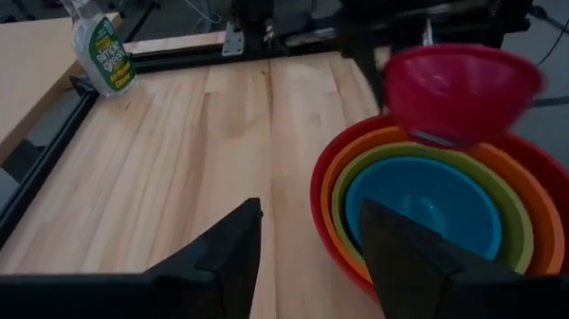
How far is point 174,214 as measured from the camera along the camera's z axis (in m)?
0.45

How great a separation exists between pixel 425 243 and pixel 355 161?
11.91 inches

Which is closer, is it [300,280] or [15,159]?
[300,280]

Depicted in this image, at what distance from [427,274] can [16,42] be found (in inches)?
45.37

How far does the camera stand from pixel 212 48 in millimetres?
764

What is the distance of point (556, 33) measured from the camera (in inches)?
94.40

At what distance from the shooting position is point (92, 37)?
604mm

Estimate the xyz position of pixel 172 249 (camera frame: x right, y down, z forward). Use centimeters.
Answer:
(-15.1, 12.1, 41.3)

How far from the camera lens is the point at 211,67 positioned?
0.73 meters

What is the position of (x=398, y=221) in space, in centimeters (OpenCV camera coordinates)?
(3.2, 1.8, 8.6)

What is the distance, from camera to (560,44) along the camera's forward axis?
7.493 ft

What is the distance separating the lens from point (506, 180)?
32.6cm

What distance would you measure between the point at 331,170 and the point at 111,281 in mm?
323

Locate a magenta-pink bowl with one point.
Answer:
(463, 87)

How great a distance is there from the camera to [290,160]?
501mm

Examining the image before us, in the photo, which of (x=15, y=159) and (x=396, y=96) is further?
(x=15, y=159)

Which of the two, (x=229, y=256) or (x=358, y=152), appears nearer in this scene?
(x=229, y=256)

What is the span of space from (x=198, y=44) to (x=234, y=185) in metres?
0.47
